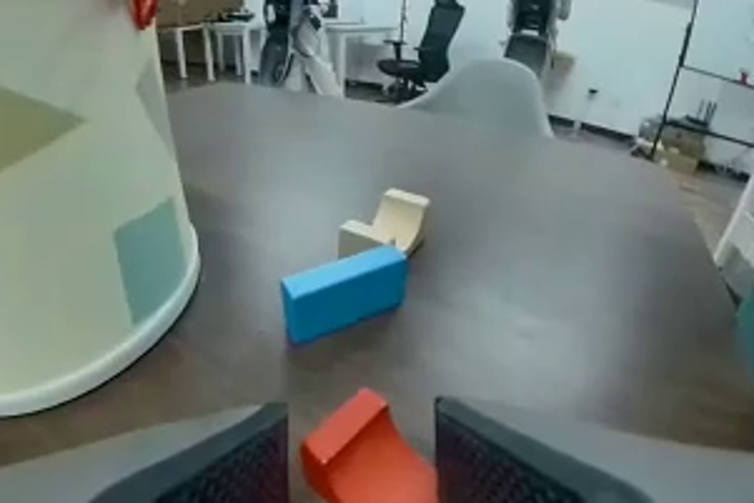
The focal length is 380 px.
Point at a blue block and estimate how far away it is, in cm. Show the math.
Pixel: (334, 296)
Edges: (286, 313), (408, 272)
Apparent span = √((408 − 286)² + (313 − 272)²) = 129 px
True span ≈ 6.2 cm
Distance = focal length × true span / apparent span = 380 × 6.2 / 129 = 18.3 cm
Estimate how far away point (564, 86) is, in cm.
322.2
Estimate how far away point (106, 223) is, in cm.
13.0
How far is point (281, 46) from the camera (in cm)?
269.5
